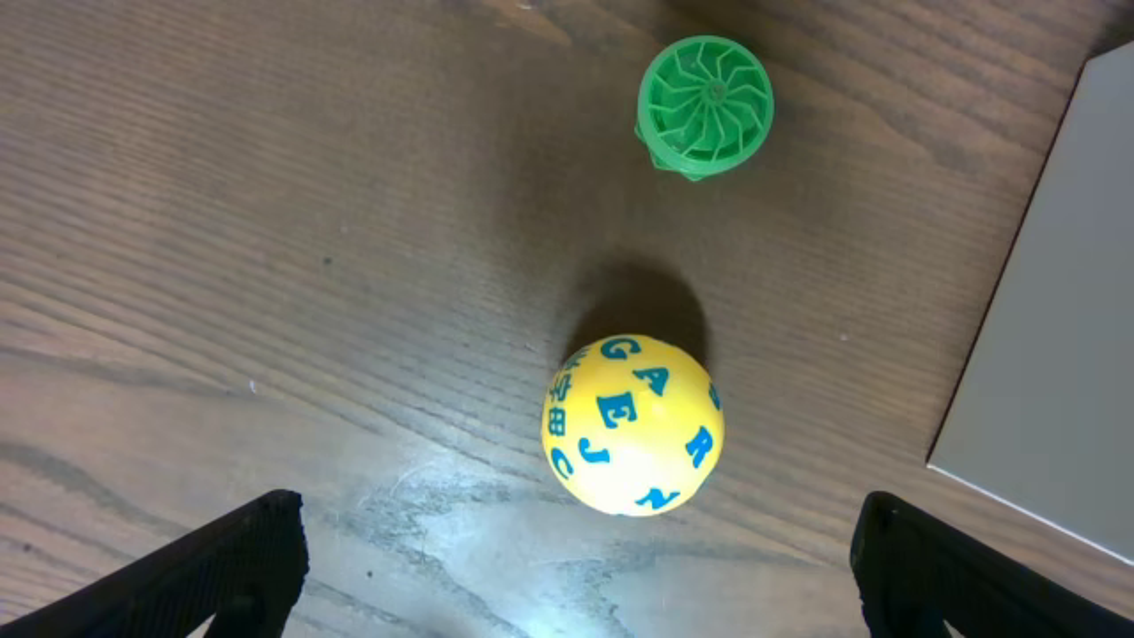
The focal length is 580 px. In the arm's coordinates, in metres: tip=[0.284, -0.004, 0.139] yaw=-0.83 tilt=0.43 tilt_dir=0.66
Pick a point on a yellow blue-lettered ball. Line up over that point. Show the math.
Yellow blue-lettered ball: pixel (631, 404)
Going straight down, the gripper lands at: (556, 412)
Error right in the picture ≈ 0.023 m
Error up in the picture ≈ 0.005 m
Picture right, in the arm's axes = (cos(yaw), sin(yaw)) = (cos(-0.83), sin(-0.83)) = (0.675, -0.738)
Picture up, in the arm's axes = (-sin(yaw), cos(yaw)) = (0.738, 0.675)
Move = error right · picture right + error up · picture up = 0.023 · (0.675, -0.738) + 0.005 · (0.738, 0.675) = (0.019, -0.014) m
New position = tip + move = (0.284, -0.004) + (0.019, -0.014) = (0.303, -0.018) m
Distance to move = √(0.019² + (-0.014)²) = 0.024 m
Lined up already (within 0.02 m)? 0.024 ≥ 0.02, so no
